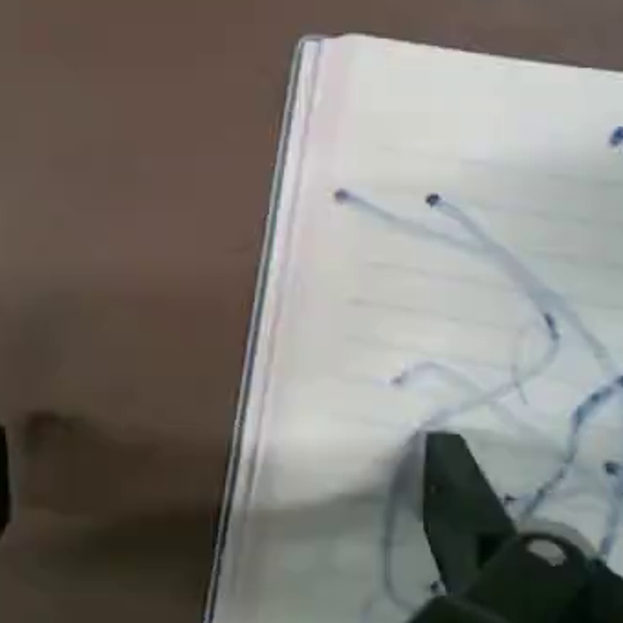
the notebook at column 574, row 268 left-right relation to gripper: right
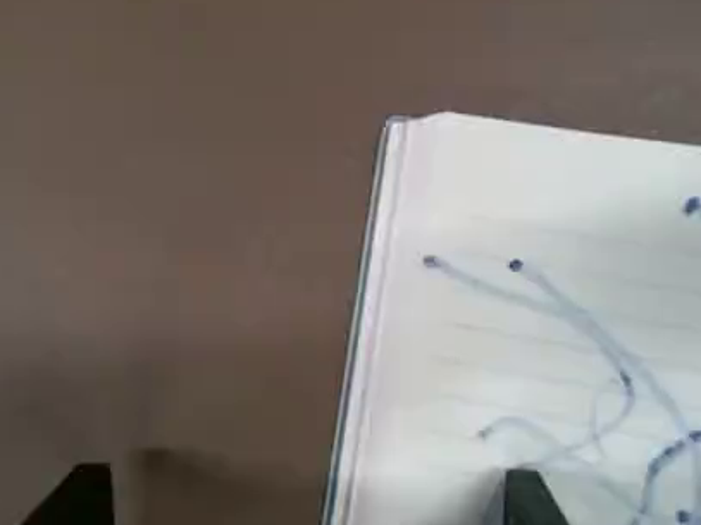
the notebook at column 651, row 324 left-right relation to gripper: right
